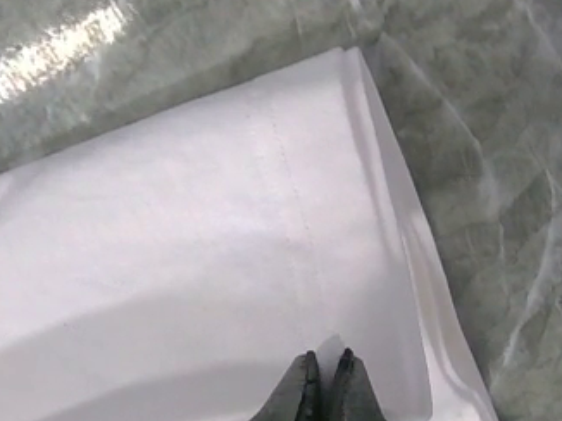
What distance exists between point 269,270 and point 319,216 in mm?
24

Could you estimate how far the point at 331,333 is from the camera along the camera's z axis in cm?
21.8

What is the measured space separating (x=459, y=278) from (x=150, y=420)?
0.382 feet

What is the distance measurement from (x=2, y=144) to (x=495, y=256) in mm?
155

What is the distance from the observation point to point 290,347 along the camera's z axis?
22.1cm

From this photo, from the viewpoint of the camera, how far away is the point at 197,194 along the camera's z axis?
20.8 centimetres

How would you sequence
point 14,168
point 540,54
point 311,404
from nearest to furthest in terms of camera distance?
point 311,404 < point 540,54 < point 14,168

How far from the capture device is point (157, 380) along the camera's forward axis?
0.752 feet

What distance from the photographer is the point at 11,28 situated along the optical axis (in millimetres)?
204

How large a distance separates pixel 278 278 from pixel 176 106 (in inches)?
2.35

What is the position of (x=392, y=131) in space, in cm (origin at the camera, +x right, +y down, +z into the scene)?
(3.3, -2.3, 20.3)

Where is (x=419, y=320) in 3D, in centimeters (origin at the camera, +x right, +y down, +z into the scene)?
(4.5, 3.5, 21.4)

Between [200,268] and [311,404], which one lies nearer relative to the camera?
[311,404]

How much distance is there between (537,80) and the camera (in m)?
0.195

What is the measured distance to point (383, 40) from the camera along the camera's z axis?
0.643ft

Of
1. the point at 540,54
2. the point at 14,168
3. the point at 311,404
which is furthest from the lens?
the point at 14,168

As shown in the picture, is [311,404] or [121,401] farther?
[121,401]

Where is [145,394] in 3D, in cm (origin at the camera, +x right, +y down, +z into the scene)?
(-4.6, 6.3, 23.1)

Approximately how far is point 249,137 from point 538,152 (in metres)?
0.087

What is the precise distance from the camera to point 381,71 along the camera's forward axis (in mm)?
198

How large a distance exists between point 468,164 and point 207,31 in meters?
0.085

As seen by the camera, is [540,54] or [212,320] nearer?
[540,54]

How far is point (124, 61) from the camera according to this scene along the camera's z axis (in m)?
0.204
